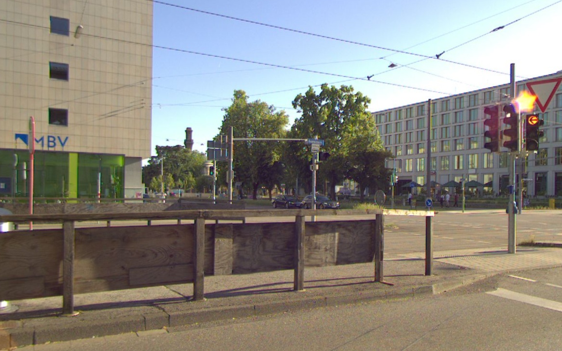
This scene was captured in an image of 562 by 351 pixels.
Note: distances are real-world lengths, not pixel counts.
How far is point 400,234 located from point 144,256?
11395 millimetres

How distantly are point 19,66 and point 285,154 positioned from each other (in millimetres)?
41338

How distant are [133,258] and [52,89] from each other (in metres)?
35.2

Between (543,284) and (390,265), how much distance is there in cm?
250

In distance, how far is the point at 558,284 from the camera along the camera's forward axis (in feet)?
24.7

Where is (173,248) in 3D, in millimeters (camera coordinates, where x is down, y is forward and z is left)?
(829, 5630, 1267)

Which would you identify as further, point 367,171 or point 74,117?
point 367,171

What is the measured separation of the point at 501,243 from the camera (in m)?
12.8

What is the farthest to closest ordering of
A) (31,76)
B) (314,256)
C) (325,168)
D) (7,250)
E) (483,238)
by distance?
(325,168)
(31,76)
(483,238)
(314,256)
(7,250)

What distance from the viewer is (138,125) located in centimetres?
3927

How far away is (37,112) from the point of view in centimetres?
3581

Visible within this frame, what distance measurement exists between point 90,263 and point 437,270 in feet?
18.8

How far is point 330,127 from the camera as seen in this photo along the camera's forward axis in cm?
6666

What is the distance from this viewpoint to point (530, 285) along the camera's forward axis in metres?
7.41

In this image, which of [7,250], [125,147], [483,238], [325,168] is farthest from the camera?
[325,168]

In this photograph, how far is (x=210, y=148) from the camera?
35.0 m

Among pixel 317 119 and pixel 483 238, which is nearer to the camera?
pixel 483 238

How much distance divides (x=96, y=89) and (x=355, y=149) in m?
31.8

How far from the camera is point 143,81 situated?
1556 inches

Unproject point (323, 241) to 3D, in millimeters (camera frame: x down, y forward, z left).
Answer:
(907, 6737, -616)

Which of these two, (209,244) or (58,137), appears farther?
(58,137)

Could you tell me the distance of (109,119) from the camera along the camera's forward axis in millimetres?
38182

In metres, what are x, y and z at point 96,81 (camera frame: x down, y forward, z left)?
(-7.05, 37.83, 14.39)
